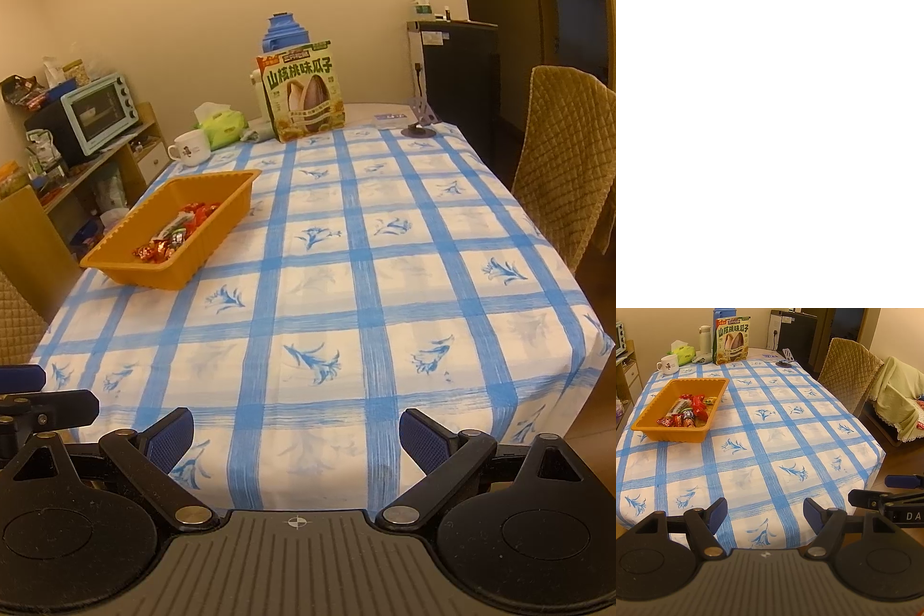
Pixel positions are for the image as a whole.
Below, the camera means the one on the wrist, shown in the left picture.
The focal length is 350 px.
how far away is the spot at pixel (307,346) from the camera in this shot
Tell me briefly. 14.4 inches from the camera.
What is the depth value of the spot at pixel (534,378)? Answer in a sentence. The camera is 11.4 inches from the spot at pixel (534,378).
Given 20 inches, is the spot at pixel (350,386) nearer the camera than that? Yep.
hey which is further back, the spot at pixel (398,308) or the toaster oven seen at (99,112)
Answer in a sentence. The toaster oven seen at (99,112) is more distant.
the spot at pixel (48,246) vs the spot at pixel (239,486), which is further away
Tell me briefly. The spot at pixel (48,246).
